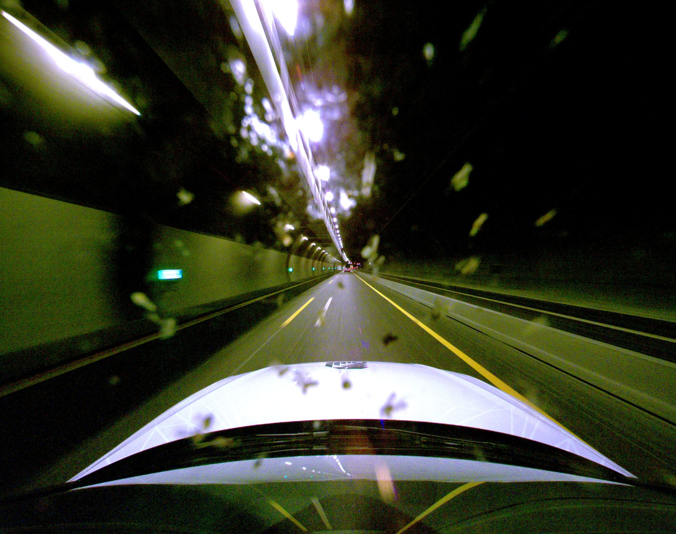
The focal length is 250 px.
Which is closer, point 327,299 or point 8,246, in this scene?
point 8,246

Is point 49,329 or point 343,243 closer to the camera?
point 49,329

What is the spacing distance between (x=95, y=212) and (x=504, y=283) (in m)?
19.6

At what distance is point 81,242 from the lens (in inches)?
239

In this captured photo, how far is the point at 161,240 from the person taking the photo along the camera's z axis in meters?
8.61

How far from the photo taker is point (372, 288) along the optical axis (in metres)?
18.4

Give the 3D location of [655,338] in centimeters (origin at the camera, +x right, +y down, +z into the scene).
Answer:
(635, 146, 514)

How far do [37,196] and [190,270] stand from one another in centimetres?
559

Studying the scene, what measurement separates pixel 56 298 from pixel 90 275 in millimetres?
908

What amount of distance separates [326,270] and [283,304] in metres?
65.4

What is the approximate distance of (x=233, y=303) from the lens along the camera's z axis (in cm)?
1103

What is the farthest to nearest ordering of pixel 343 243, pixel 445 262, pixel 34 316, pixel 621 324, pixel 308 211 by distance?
pixel 343 243
pixel 445 262
pixel 308 211
pixel 621 324
pixel 34 316

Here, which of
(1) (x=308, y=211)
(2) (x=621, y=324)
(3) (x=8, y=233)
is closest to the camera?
(3) (x=8, y=233)

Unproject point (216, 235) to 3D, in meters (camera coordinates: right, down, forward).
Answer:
(-5.96, -1.40, 11.89)

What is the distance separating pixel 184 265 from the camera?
1001cm

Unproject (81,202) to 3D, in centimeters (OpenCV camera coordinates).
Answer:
(-601, -143, 582)

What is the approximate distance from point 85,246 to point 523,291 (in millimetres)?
17756

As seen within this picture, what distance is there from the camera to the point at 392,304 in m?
10.4

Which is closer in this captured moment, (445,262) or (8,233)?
(8,233)

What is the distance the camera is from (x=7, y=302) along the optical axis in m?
4.73

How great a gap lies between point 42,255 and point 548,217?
18.0 metres

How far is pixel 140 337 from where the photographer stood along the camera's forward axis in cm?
587

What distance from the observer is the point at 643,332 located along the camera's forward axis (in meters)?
5.65
